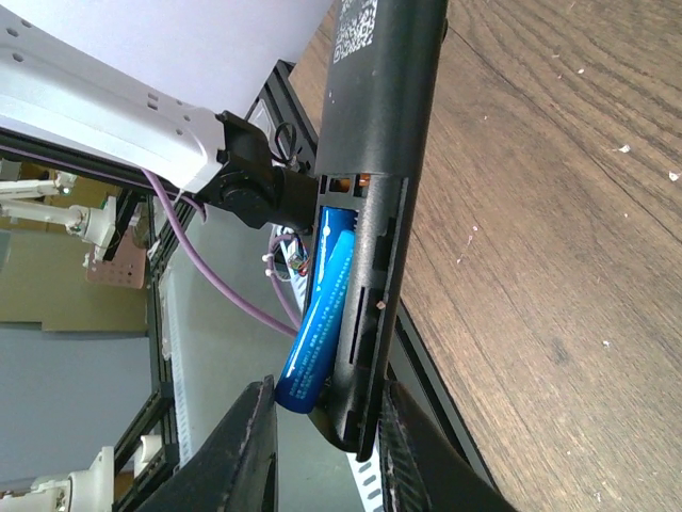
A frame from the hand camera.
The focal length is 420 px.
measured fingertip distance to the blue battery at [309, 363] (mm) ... 13
